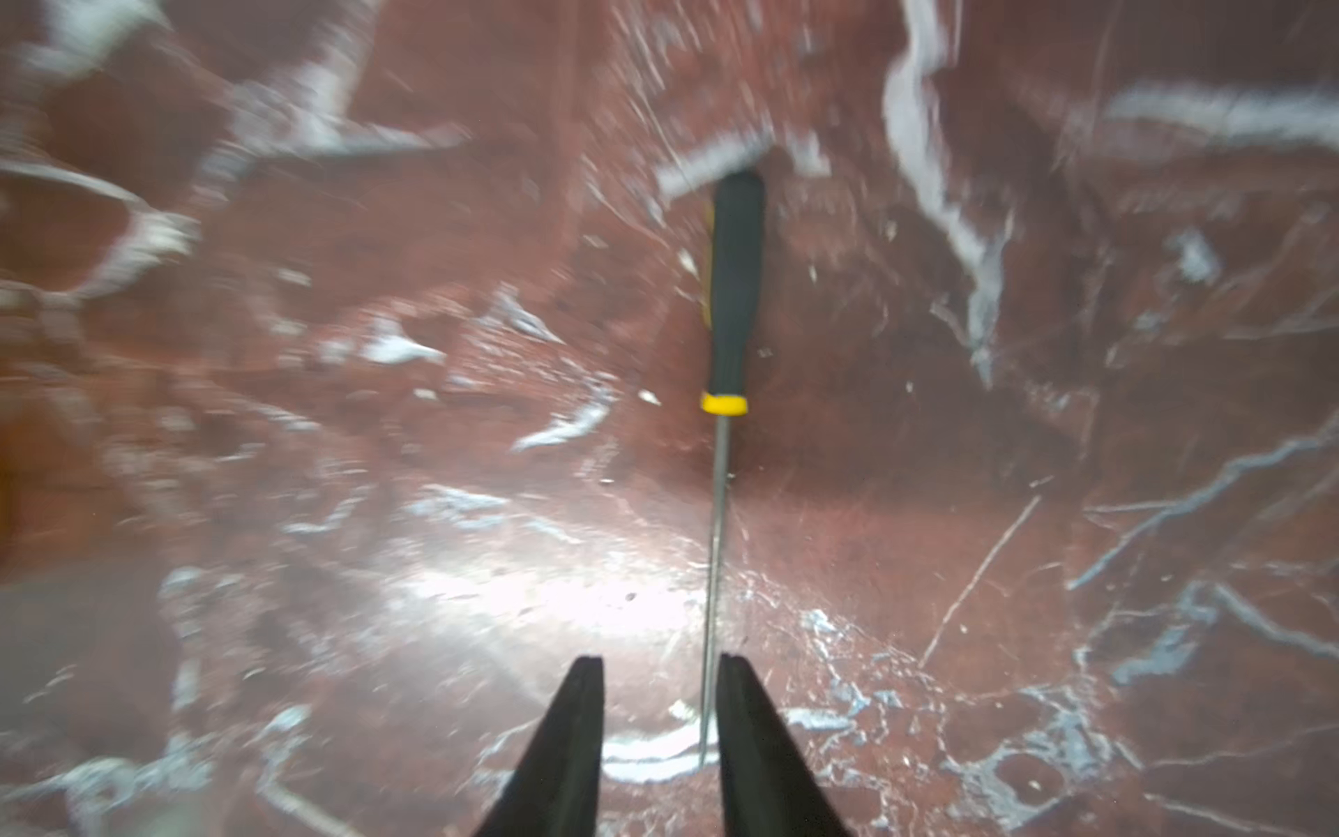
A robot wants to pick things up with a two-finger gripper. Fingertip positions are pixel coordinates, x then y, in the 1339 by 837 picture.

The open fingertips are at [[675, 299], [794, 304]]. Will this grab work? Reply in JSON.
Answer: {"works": true}

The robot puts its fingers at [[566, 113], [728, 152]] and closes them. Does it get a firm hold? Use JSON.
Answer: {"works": false, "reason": "misses"}

